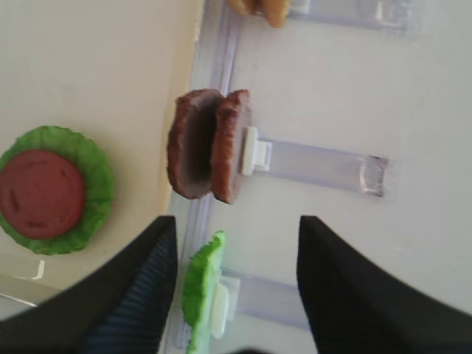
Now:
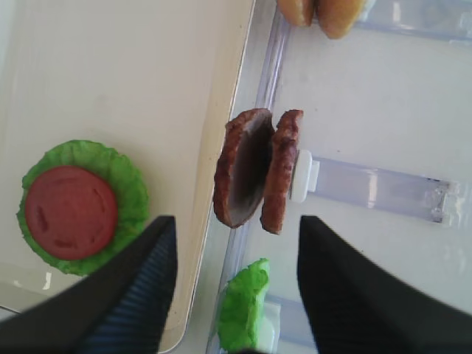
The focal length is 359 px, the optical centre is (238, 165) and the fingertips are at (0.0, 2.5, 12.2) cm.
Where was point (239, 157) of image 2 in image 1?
[189, 130]
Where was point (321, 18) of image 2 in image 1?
[262, 6]
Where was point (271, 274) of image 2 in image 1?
[226, 246]
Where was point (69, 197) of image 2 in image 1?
[39, 179]
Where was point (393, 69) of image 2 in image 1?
[331, 56]
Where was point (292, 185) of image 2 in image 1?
[242, 160]
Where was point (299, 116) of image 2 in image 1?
[244, 94]
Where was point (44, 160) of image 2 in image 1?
[16, 145]
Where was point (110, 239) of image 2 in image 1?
[78, 219]
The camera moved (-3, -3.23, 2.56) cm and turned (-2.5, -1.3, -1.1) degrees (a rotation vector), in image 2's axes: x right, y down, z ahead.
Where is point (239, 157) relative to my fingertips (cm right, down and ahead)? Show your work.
Match in image 1: (189, 130)
Lens distortion: small
Corrected for the turn = (189, 130) rotated by (2.5, 1.3, 1.1) degrees = (198, 113)
Parallax in y = 113 − 157 = -44 px
Pixels from centre = 113 − 165 = -52 px
Depth = (focal length × move down − pixels from centre × move ahead) ÷ parallax = (359 × (-3.23) − (-52) × 2.56) ÷ (-44) = (-1159.57 − (-133.12)) ÷ (-44) = -1026.45 ÷ (-44) = 23.3 cm
Right of the camera = (x − centre x) × depth ÷ focal length = (239 − 238) × 23.3 ÷ 359 = 0.1 cm
Down from the camera = (y − centre y) × depth ÷ focal length = (157 − 165) × 23.3 ÷ 359 = -0.5 cm
Offset = (right, down, depth) − fingertips = (0.1, -0.5, 23.3) − (0.0, 2.5, 12.2) = (0.1, -3.0, 11.1) cm
If I closed now, would that point be between the fingertips? no
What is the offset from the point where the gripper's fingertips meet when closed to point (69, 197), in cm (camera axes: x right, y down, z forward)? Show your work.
Match in image 1: (39, 179)
Lens distortion: small
Corrected for the turn = (39, 179) rotated by (2.5, 1.3, 1.1) degrees = (50, 160)
Parallax in y = 160 − 197 = -37 px
Pixels from centre = 160 − 165 = -5 px
Depth = (focal length × move down − pixels from centre × move ahead) ÷ parallax = (359 × (-3.23) − (-5) × 2.56) ÷ (-37) = (-1159.57 − (-12.8)) ÷ (-37) = -1146.77 ÷ (-37) = 31.0 cm
Right of the camera ≈ -14.5 cm
Down from the camera ≈ 2.7 cm
Offset = (right, down, depth) − fingertips = (-14.5, 2.7, 31.0) − (0.0, 2.5, 12.2) = (-14.5, 0.2, 18.8) cm
If I closed now, would that point be between the fingertips? no
